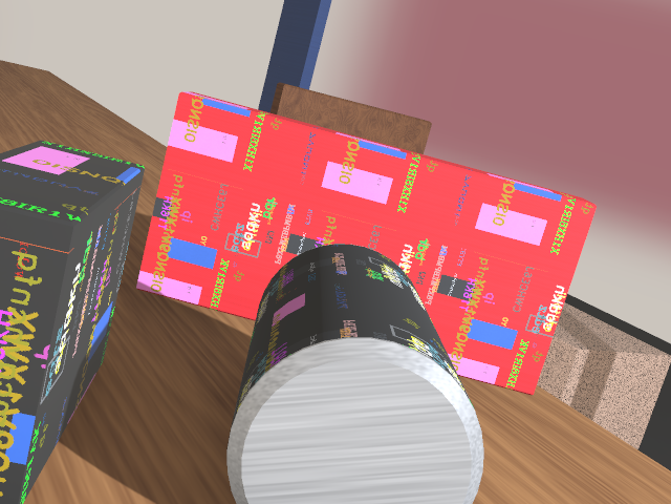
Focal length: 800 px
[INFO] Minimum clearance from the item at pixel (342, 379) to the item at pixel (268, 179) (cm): 7.3 cm
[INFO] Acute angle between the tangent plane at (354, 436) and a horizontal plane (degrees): 90 degrees
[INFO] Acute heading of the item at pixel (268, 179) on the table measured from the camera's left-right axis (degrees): 3 degrees
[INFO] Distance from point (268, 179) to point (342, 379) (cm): 20.4 cm
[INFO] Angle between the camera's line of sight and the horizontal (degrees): 12 degrees
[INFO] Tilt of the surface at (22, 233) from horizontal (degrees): 90 degrees
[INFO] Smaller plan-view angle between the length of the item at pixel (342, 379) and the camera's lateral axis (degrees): 88 degrees
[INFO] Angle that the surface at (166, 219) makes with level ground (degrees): 90 degrees
